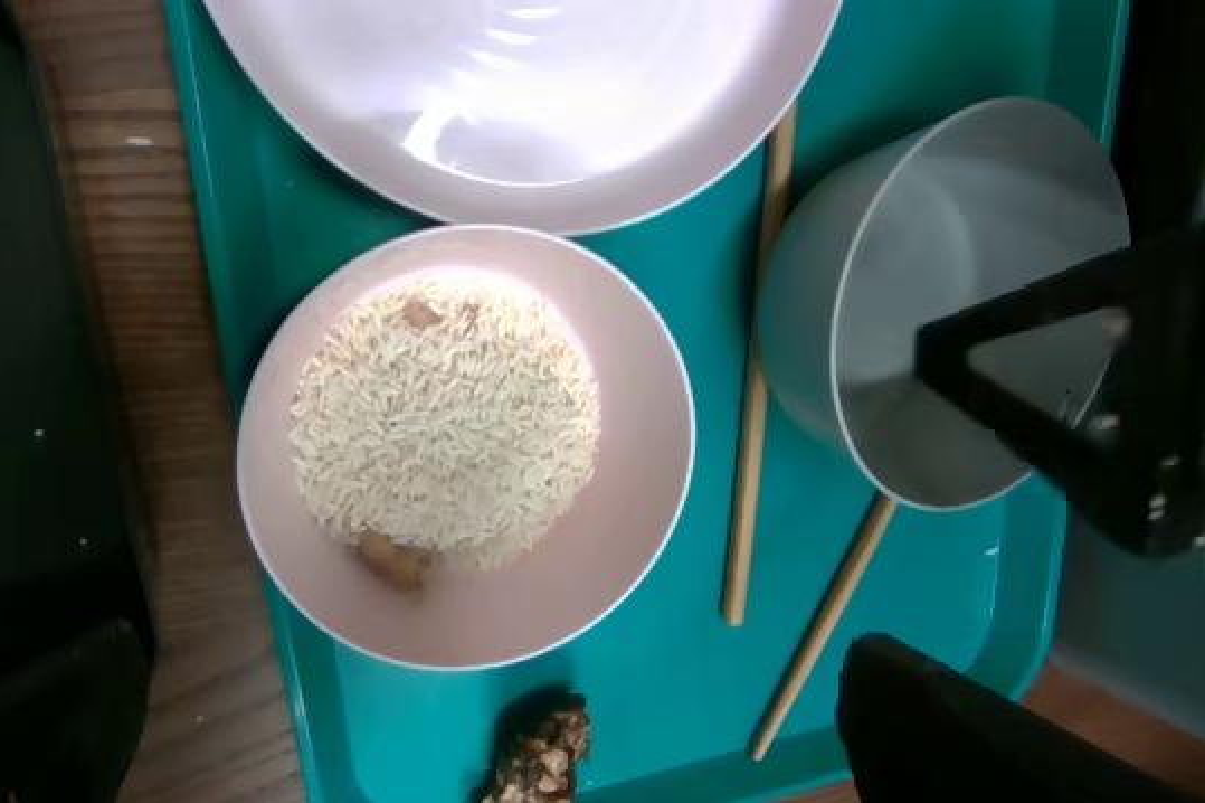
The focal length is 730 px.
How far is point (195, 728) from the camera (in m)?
0.238
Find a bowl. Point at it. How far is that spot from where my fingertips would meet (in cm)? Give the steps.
Where the fingertips would meet: pixel (488, 662), depth: about 9.5 cm
Bowl: pixel (490, 616), depth: about 21.3 cm
Forward = object depth - fingertip depth = 21.3 - 9.5 = 11.8 cm
Right of the fingertips: about -0.1 cm
Down from the fingertips: about 2.8 cm
Distance = sqrt(forward^2 + right^2 + down^2) = sqrt(11.8^2 + (-0.1)^2 + 2.8^2) = 12.1 cm
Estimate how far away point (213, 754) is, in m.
0.241
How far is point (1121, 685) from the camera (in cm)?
29.0
